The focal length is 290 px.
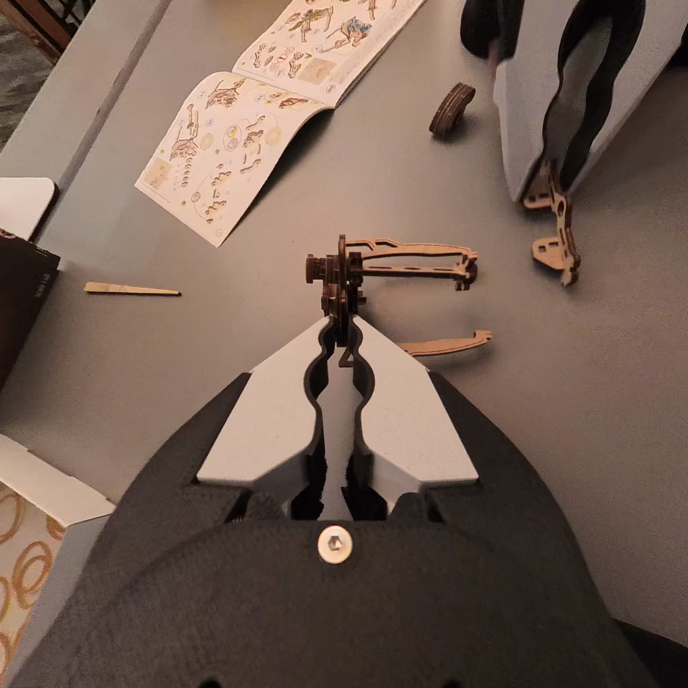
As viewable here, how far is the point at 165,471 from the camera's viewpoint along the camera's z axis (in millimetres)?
67

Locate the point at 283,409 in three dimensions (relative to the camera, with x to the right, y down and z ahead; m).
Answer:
(-0.017, 0.019, 0.082)

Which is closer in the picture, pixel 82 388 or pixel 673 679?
pixel 673 679

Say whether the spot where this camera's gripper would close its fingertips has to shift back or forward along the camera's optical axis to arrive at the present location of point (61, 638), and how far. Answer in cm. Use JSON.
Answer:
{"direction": "back", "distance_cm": 10.9}

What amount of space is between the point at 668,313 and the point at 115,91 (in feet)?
1.812

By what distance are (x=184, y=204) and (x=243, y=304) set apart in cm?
12.3

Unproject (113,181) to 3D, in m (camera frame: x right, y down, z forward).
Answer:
(-0.233, -0.164, 0.292)

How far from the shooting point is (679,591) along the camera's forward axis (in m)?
0.113

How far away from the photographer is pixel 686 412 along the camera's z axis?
128 mm

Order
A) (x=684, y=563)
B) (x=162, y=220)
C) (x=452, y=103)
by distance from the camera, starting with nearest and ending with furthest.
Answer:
(x=684, y=563), (x=452, y=103), (x=162, y=220)

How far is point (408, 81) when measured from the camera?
0.226 m

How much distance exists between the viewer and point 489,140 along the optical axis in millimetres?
193

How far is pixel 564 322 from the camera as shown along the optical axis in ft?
0.494

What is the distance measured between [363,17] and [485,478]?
0.378 m

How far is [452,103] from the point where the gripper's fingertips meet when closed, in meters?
0.163

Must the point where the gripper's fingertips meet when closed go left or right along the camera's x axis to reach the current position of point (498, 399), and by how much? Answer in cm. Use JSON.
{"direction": "right", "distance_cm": 8.0}

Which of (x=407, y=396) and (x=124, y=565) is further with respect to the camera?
(x=407, y=396)

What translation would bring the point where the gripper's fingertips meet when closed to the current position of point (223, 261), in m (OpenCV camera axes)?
(-0.093, -0.050, 0.071)

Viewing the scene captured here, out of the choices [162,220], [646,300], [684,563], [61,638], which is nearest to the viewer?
[61,638]

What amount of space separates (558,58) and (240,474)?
203 millimetres

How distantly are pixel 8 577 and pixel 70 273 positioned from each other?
23.6 cm

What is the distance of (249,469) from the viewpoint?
67 millimetres

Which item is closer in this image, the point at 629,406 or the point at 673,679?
the point at 673,679

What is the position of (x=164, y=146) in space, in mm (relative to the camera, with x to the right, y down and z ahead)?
(-171, -188, 275)

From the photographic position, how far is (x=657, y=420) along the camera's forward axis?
130mm

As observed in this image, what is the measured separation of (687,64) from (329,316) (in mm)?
262

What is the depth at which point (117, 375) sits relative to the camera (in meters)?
0.219
